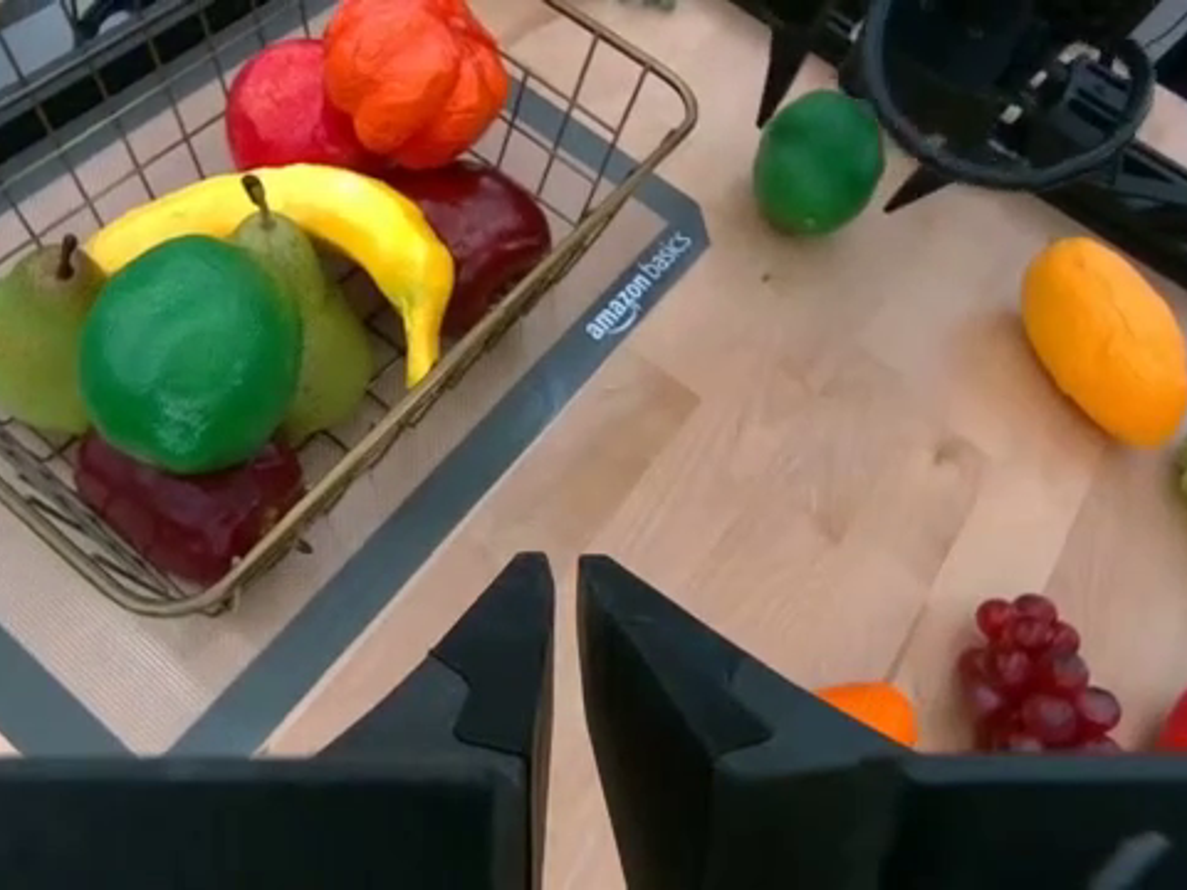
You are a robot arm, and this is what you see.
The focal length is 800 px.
Using a camera frame where z increases straight out from the lens, is the z value of the green fruit near (194,325) larger than that of the red apple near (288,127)? Answer: no
Which edge should a side-to-side scan start from, right or left, if the pear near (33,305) is meant to come ahead of the red apple? Answer: left
Spin the picture half a turn in its own plane. Which side of the pear is the red apple on then, left or right? Answer: left
To move the banana to the centre of the picture, should it be slid right or left? Answer: right
If you covered the right half of this photo with your hand, would most of the banana still be visible? Answer: yes
If the robot collected items in top-down order as shown in the photo, which of the red apple or the green fruit near (194,325) would be collected later? Answer: the green fruit
